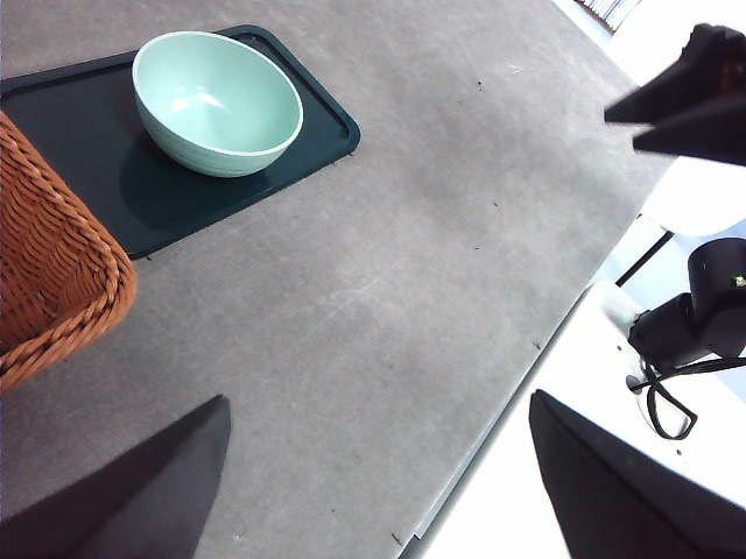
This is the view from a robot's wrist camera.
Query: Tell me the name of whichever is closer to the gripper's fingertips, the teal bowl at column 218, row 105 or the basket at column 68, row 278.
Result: the basket
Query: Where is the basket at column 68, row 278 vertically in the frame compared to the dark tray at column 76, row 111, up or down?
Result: down
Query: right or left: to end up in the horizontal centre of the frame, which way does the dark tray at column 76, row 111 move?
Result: right
